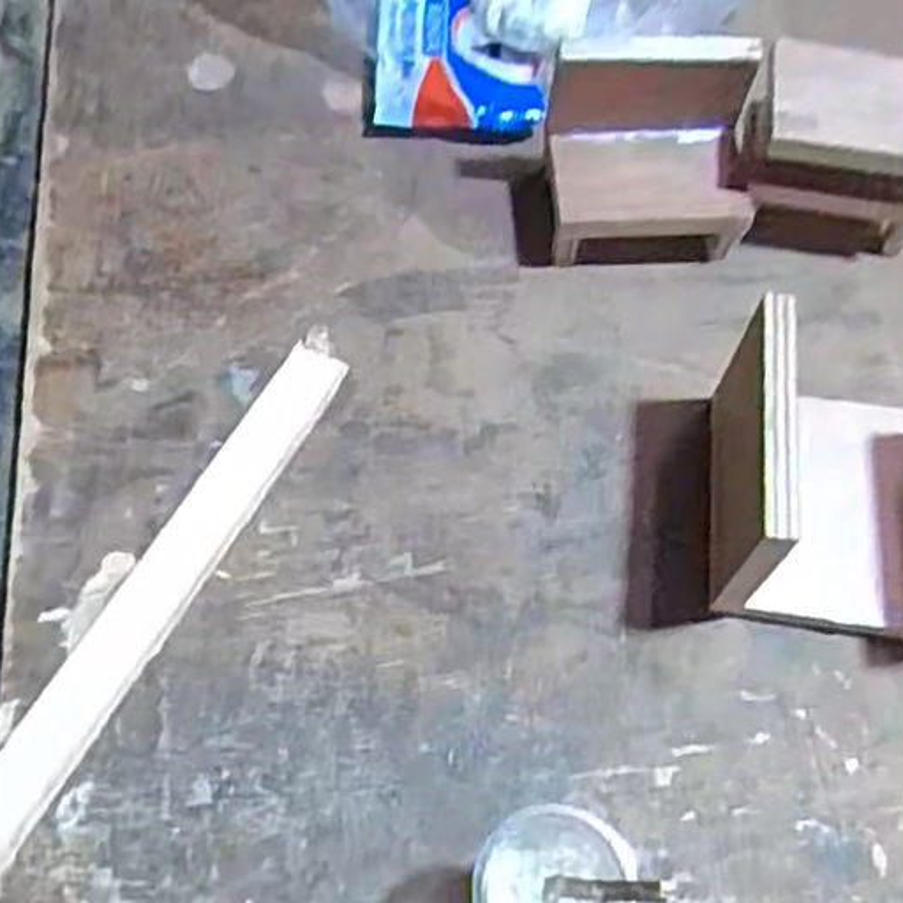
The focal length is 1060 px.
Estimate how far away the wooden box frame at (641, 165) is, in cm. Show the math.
Edges: (709, 36), (709, 261)
Physical span ≈ 14.6 cm
Span in the image = 261 − 36 = 225 px
Depth = focal length × physical span ÷ span in the image = 1060 × 14.6 ÷ 225 = 68.8 cm
